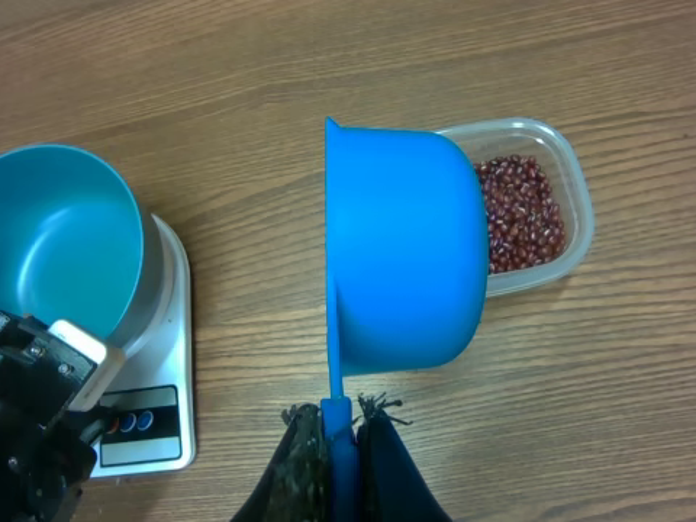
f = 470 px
The range from the camera to the spot at (x=273, y=373) is 375 mm.
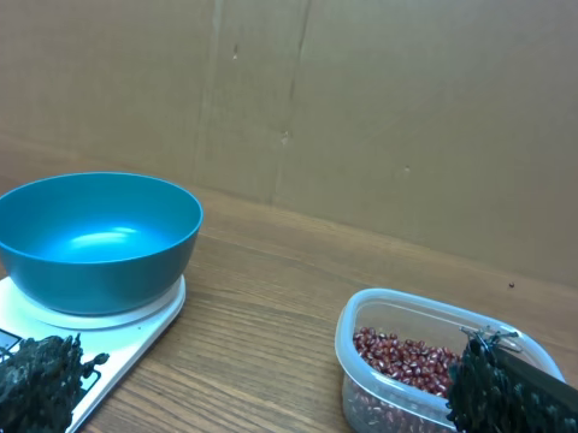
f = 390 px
The range from the camera to the spot at (x=25, y=282) is 269 mm.
